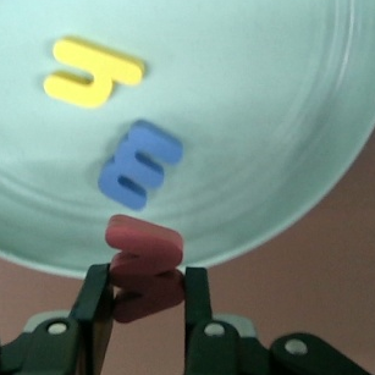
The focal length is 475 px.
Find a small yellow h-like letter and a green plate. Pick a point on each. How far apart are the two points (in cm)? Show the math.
Small yellow h-like letter: pixel (90, 70), depth: about 17.7 cm
Green plate: pixel (320, 161), depth: about 18.1 cm
Offset in the image plane: about 9.4 cm
Depth offset = 18.1 - 17.7 = 0.4 cm
Straight-line distance = sqrt(offset in the image plane^2 + depth offset^2) = sqrt(9.4^2 + 0.4^2) = 9.4 cm
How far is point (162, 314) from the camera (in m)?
0.248
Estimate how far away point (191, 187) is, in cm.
20.3
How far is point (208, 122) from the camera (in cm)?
19.2
